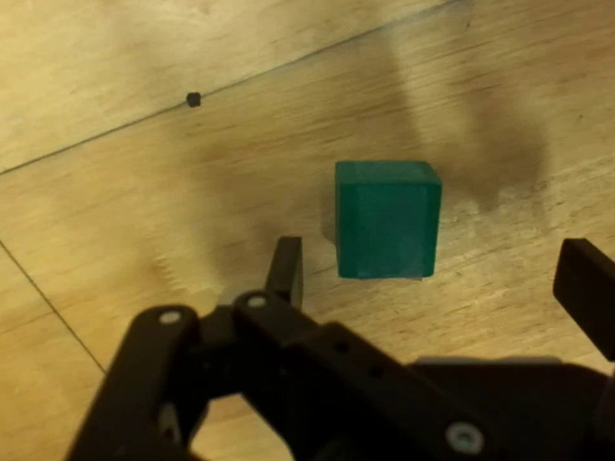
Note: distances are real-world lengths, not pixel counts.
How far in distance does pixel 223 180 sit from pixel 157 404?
110mm

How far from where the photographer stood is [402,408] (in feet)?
0.234

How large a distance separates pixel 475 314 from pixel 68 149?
173 millimetres

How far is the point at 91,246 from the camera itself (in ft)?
0.634

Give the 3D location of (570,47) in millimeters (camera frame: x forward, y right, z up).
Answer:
(158, 92, 65)

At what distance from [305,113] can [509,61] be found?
0.245ft

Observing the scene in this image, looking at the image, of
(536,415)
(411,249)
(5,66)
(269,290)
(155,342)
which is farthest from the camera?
(5,66)

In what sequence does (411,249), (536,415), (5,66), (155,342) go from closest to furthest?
(536,415) < (155,342) < (411,249) < (5,66)

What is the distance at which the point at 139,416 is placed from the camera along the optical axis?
8.1 cm

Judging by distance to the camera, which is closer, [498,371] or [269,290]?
[498,371]

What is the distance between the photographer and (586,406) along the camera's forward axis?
79 mm

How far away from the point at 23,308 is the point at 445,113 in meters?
0.186

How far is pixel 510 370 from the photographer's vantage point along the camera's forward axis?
9.0cm

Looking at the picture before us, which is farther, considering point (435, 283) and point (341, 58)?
point (435, 283)

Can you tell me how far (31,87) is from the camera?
17.2 centimetres

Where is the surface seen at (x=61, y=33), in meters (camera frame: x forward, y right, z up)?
(0.165, -0.081, 0.066)

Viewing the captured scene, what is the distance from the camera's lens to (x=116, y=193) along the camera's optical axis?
0.185 meters

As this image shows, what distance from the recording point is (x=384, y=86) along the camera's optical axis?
0.166 m

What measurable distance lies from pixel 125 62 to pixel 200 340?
0.354 ft

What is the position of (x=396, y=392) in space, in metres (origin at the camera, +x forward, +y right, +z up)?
(0.075, 0.014, -0.026)

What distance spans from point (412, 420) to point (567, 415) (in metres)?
0.031

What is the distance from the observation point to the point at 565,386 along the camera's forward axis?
85 mm

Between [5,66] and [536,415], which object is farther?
[5,66]
